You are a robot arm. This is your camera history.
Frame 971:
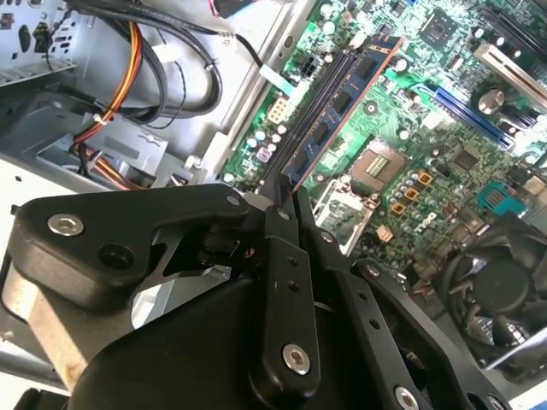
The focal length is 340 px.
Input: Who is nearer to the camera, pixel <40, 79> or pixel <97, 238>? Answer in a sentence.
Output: In the depth comparison of pixel <40, 79> and pixel <97, 238>, the closer one is pixel <97, 238>.
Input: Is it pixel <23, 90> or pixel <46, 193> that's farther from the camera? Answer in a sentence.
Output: Of pixel <23, 90> and pixel <46, 193>, the more distant from the viewpoint is pixel <23, 90>.
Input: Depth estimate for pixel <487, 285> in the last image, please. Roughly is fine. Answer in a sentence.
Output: The distance from the camera to pixel <487, 285> in the last image is 26 cm.
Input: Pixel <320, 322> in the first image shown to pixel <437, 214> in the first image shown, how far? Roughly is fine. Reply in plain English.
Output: Straight-line distance, pixel <320, 322> in the first image shown to pixel <437, 214> in the first image shown: 29 cm.
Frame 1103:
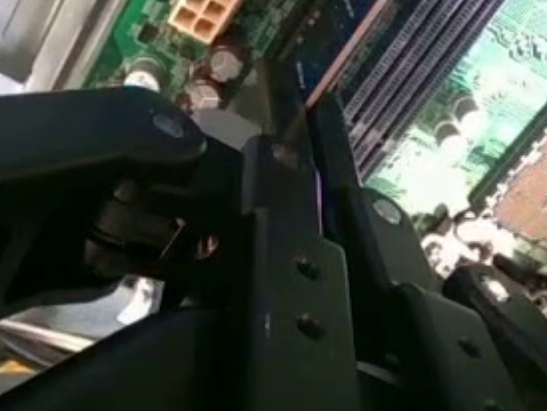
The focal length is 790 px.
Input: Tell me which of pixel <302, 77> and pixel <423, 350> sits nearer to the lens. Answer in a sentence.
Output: Of pixel <423, 350> and pixel <302, 77>, the one nearer the lens is pixel <423, 350>.
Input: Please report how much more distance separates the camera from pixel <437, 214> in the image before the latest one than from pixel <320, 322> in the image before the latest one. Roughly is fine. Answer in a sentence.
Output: The difference in camera distance, pixel <437, 214> in the image before the latest one minus pixel <320, 322> in the image before the latest one, is 25 cm.
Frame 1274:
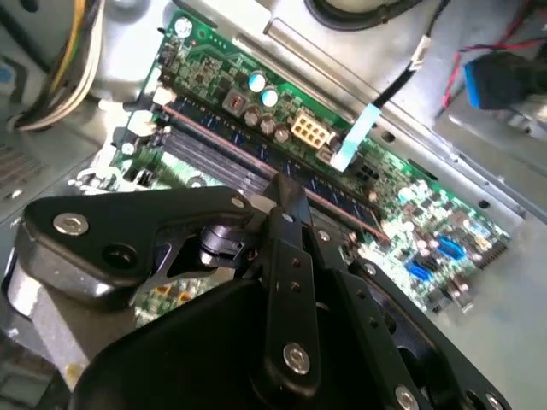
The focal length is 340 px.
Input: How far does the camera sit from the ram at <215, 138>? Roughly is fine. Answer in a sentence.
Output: In this image, the depth of the ram at <215, 138> is roughly 16 cm.
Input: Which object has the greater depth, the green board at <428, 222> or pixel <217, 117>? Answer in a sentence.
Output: Of the green board at <428, 222> and pixel <217, 117>, the camera is farther from the green board at <428, 222>.
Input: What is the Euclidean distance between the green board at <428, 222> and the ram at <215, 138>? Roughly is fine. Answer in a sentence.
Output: In the real scene, the green board at <428, 222> and the ram at <215, 138> are separated by 15 cm, point to point.
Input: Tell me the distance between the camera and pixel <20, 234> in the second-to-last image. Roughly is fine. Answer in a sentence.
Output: From where the picture was taken, pixel <20, 234> in the second-to-last image is about 9 cm away.
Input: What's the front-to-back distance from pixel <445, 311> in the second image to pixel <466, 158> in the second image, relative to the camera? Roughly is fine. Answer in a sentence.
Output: Pixel <466, 158> in the second image is farther from the camera than pixel <445, 311> in the second image by 9 cm.
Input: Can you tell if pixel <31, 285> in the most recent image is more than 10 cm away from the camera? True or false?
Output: false
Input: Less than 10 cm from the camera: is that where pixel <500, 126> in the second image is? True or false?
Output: false
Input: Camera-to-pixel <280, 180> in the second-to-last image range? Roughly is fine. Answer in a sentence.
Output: Measured from the camera, pixel <280, 180> in the second-to-last image is 12 cm away.
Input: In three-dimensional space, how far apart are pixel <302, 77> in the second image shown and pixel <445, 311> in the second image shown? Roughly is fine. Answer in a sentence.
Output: The distance of pixel <302, 77> in the second image shown from pixel <445, 311> in the second image shown is about 7 cm.
